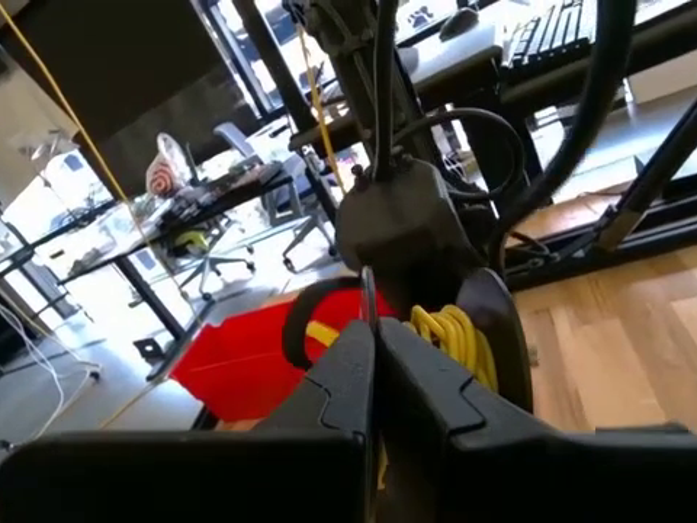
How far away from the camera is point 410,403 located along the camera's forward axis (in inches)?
2.87

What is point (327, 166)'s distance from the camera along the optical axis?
111.5 centimetres

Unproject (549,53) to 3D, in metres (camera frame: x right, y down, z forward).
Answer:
(0.352, -0.367, 0.847)

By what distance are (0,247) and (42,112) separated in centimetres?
113.5

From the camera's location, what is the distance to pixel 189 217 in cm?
219.7

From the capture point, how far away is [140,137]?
11.294 feet

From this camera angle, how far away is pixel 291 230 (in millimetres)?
3482

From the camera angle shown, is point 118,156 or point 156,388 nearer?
point 156,388

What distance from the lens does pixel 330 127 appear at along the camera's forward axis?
1.015 m

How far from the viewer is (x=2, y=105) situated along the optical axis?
3368 mm

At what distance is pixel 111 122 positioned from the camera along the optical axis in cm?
339.9

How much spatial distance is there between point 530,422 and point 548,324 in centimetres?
49.6

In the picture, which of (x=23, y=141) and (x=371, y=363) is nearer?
(x=371, y=363)

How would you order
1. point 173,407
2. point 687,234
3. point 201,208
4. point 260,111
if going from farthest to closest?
1. point 260,111
2. point 173,407
3. point 201,208
4. point 687,234

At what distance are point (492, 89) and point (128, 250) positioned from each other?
2.078 metres

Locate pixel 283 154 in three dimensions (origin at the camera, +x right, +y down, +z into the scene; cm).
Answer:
(-31.0, -50.6, 222.1)

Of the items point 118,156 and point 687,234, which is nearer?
point 687,234

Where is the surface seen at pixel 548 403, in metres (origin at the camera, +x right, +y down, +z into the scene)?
(0.179, 0.128, 0.432)

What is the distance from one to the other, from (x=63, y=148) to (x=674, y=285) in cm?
401.4

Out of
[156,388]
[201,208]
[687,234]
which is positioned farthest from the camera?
[156,388]

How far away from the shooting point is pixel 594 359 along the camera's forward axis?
17.75 inches

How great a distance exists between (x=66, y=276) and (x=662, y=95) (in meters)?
3.581

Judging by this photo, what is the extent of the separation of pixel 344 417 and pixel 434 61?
100.5 centimetres
